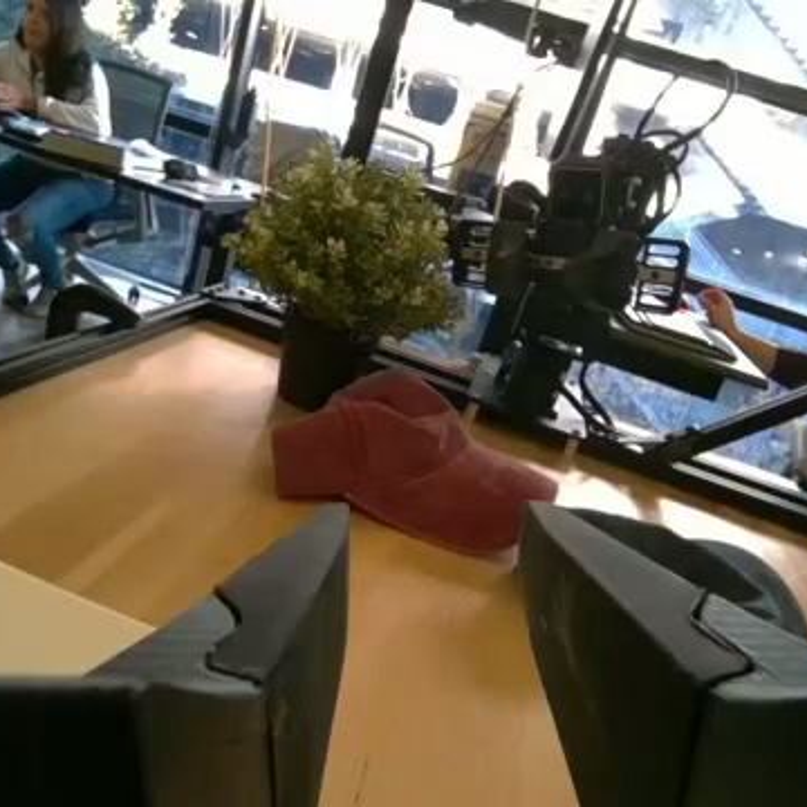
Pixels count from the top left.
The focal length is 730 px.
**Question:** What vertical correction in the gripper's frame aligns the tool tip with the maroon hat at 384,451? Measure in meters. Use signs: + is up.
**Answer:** -0.145

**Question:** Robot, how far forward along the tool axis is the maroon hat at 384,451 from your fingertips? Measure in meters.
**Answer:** 0.375

